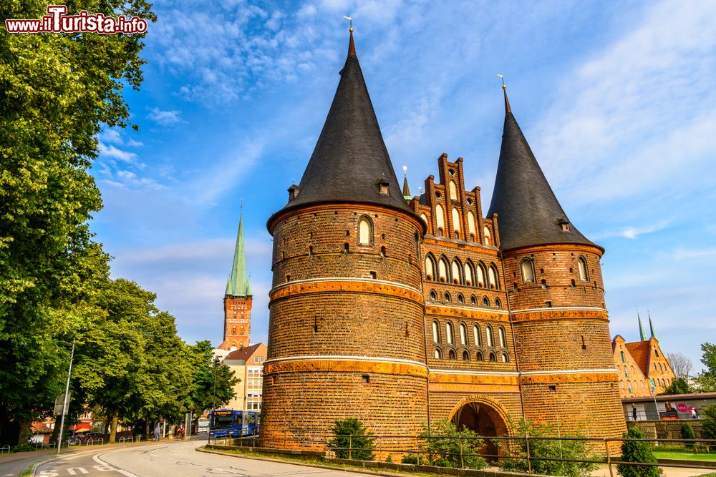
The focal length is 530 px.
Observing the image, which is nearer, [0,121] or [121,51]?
[0,121]

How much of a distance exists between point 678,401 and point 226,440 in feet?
97.7

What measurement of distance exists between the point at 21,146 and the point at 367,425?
13930 mm

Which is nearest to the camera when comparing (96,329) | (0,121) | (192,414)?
(0,121)

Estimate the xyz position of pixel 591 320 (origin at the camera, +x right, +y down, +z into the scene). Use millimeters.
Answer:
(11774, 4124, 26578)

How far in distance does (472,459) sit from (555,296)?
12081 mm

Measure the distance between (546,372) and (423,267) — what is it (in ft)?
26.1

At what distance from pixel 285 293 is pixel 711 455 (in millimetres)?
20593

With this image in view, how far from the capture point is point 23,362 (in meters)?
21.9

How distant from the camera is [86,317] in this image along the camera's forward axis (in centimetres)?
2686

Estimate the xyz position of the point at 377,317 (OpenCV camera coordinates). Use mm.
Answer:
(767, 3097, 20500)

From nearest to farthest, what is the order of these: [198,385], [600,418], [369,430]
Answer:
1. [369,430]
2. [600,418]
3. [198,385]

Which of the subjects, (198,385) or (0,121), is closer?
(0,121)

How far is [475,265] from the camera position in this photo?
91.1 ft

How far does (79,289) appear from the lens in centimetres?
1257

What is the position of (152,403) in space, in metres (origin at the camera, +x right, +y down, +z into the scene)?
(-14.36, 11.53, 36.69)

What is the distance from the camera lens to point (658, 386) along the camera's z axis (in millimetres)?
64062

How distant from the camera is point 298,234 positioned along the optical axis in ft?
72.2

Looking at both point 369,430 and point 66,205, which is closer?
point 66,205

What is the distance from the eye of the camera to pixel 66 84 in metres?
10.9

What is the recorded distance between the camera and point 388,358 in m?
20.1

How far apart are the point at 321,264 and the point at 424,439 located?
773cm

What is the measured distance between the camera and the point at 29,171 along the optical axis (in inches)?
396
